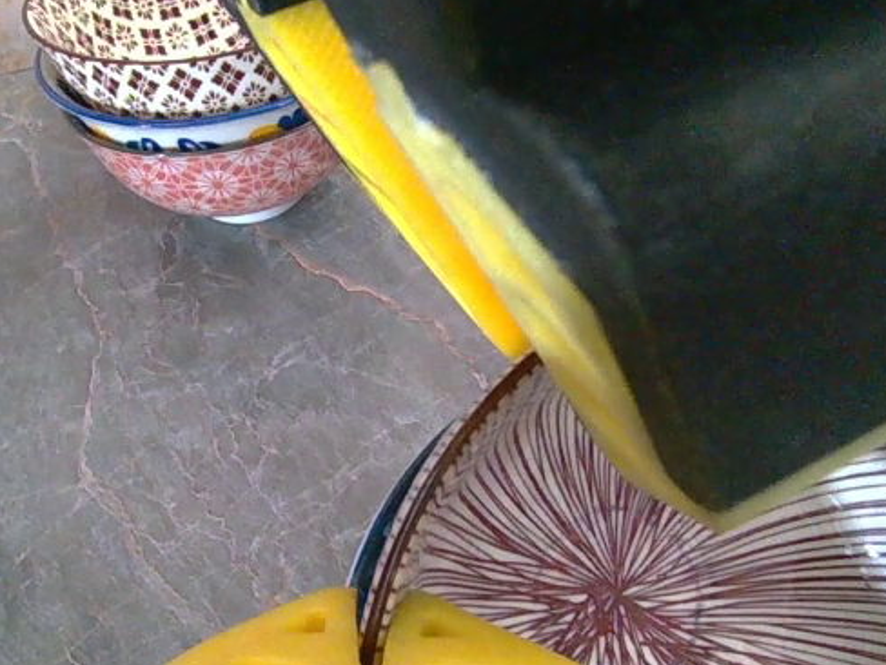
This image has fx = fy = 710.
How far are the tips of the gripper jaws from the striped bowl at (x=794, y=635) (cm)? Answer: 8.0 cm, roughly.
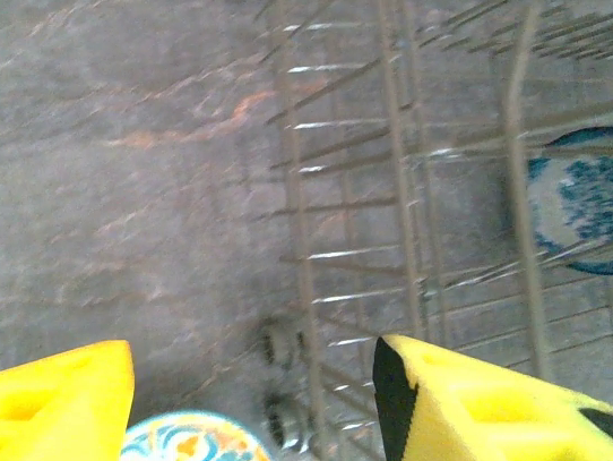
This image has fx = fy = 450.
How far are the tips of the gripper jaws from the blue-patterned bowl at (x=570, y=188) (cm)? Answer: 42.0 cm, roughly.
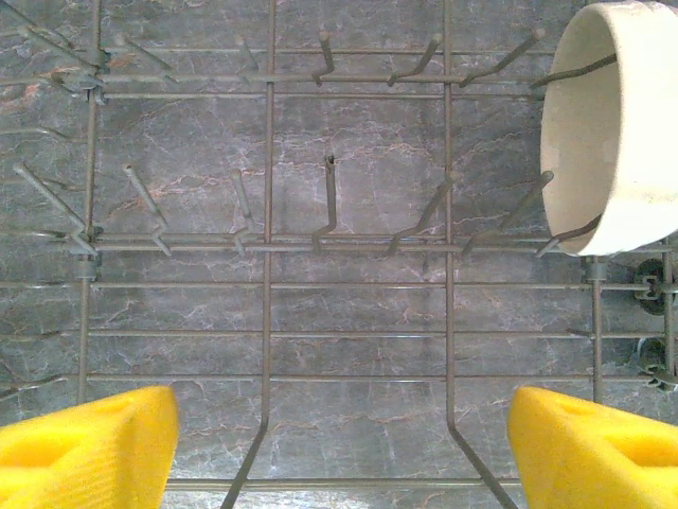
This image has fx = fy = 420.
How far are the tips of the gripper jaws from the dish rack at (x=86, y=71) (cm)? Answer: 25.8 cm, roughly.
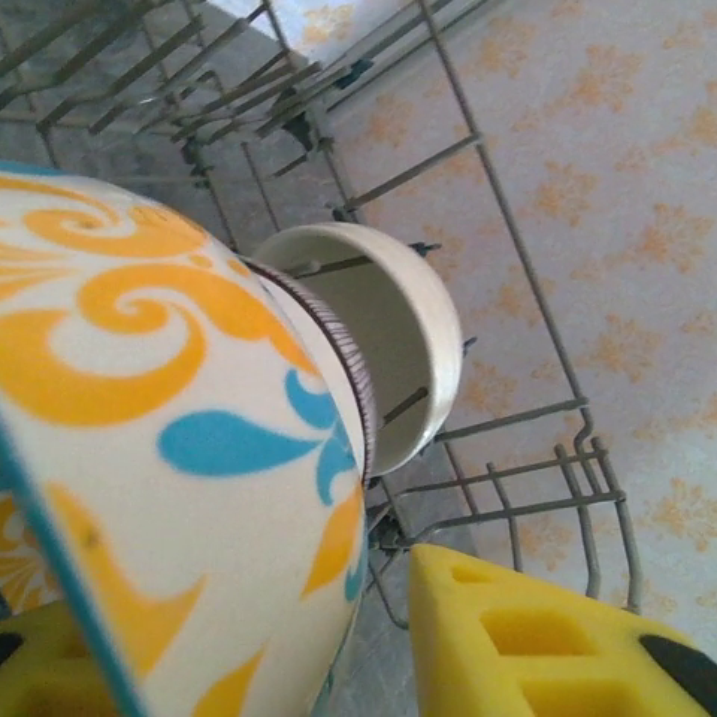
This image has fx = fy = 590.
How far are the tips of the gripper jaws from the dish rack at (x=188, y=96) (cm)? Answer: 36.7 cm, roughly.
